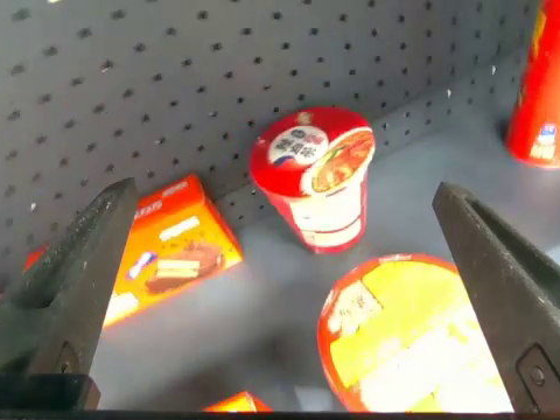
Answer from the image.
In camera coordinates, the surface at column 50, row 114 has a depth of 10.3 inches.
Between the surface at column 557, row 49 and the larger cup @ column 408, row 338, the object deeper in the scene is the surface at column 557, row 49.
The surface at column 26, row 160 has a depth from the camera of 10.9 inches.
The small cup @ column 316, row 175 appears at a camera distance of 11.3 inches.
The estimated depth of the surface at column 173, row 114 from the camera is 11.8 inches.
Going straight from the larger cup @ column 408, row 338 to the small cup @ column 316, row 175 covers 5.3 inches.
